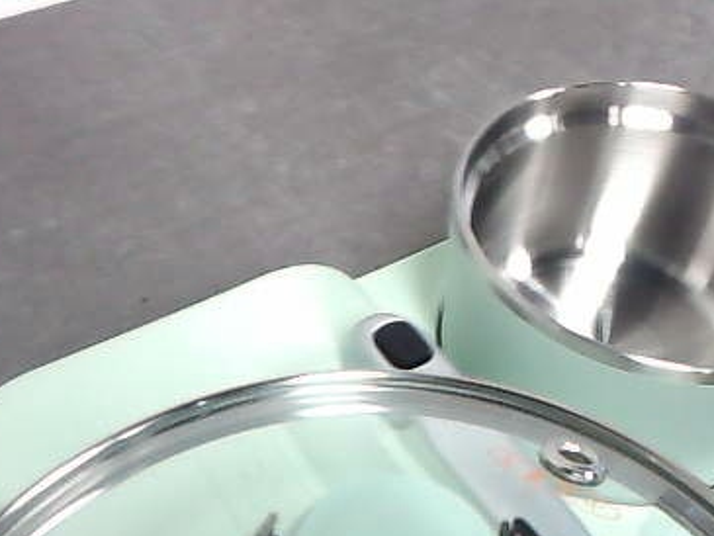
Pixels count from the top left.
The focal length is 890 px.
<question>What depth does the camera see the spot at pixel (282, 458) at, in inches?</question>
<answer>7.9 in.</answer>
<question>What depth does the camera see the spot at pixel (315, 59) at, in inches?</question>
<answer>25.0 in.</answer>
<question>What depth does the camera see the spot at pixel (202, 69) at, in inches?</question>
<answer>24.6 in.</answer>
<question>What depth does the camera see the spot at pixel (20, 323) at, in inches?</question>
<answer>18.5 in.</answer>
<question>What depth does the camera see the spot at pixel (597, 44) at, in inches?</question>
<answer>26.1 in.</answer>
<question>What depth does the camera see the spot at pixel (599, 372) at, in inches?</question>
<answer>11.6 in.</answer>
